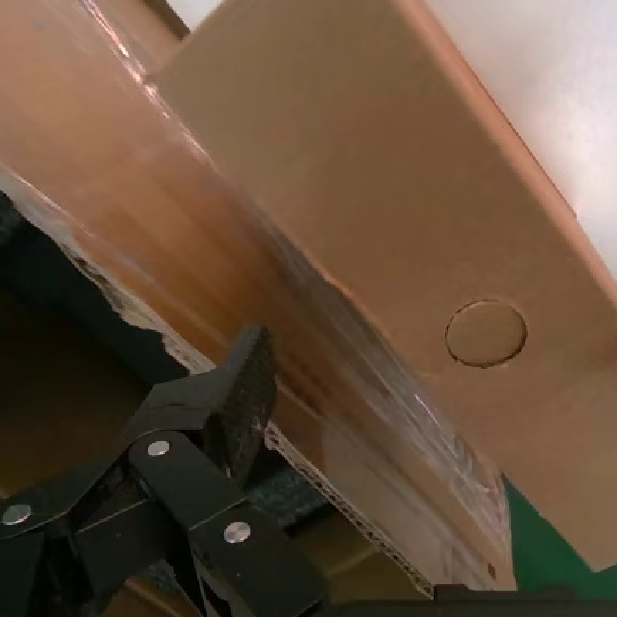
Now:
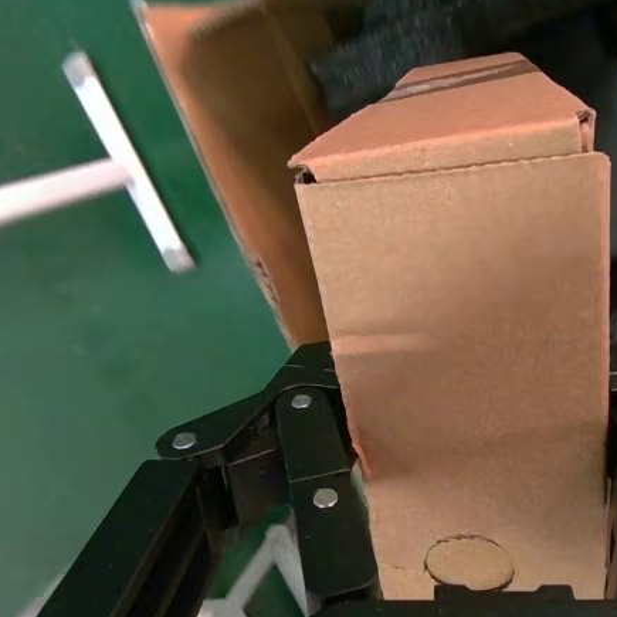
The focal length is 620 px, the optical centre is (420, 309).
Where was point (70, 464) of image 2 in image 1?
out of view
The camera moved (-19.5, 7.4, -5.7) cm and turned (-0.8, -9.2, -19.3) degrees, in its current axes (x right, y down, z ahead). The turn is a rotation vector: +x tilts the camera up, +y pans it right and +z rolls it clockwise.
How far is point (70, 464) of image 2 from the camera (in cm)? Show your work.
Match in image 1: out of view, so can't triangulate
Depth ≈ 182.1 cm
